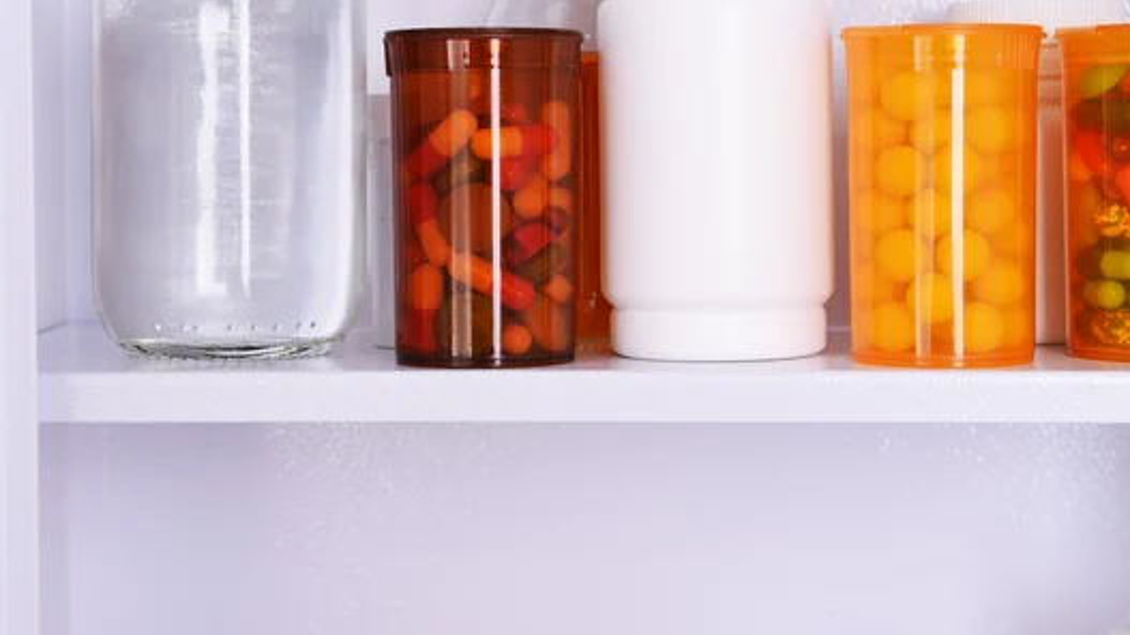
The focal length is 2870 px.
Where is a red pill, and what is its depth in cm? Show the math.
Position in the image: (489, 282)
Edge pixels: (449, 262), (530, 301)
Apparent span = sqrt((530 - 449)**2 + (301 - 262)**2) = 90 px
True span ~ 2.0 cm
Distance = focal length * true span / apparent span = 2870 * 2.0 / 90 = 63.8 cm
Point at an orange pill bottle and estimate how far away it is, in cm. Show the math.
Position in the image: (942, 192)
Edge pixels: (942, 28), (942, 363)
Apparent span = 363 - 28 = 335 px
True span ~ 7.5 cm
Distance = focal length * true span / apparent span = 2870 * 7.5 / 335 = 64.3 cm
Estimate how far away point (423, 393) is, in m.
0.63
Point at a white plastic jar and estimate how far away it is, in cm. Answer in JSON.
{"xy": [715, 116], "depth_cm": 64.4}
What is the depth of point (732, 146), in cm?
64.4
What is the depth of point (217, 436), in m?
0.75
